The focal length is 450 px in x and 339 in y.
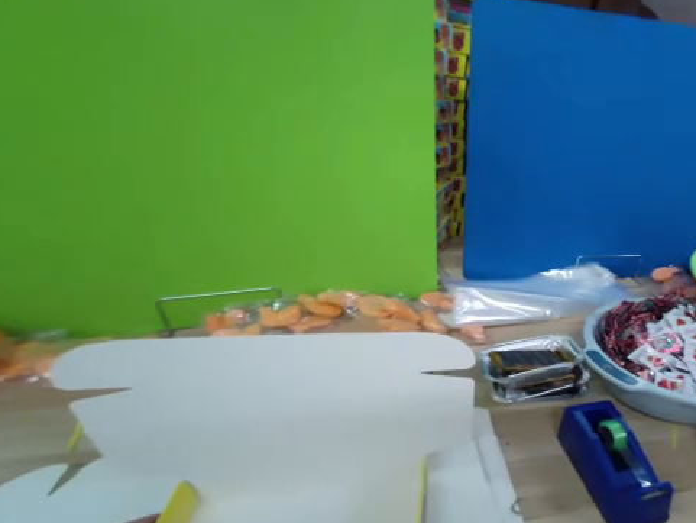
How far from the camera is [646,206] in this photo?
75.5 centimetres

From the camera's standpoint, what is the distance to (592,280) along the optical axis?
84.7cm

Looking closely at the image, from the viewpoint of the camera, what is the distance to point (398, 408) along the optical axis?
39.5 cm

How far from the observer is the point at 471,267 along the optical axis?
2.874ft

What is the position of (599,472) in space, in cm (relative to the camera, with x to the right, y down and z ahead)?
(22.8, 27.8, 38.1)

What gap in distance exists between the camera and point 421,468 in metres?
0.407

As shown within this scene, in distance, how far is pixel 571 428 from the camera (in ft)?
1.453

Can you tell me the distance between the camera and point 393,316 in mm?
760

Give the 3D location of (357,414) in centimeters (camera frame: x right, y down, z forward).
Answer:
(0.6, 17.3, 41.1)

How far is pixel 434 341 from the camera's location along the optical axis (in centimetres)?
36.2

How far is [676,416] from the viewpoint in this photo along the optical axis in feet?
1.476
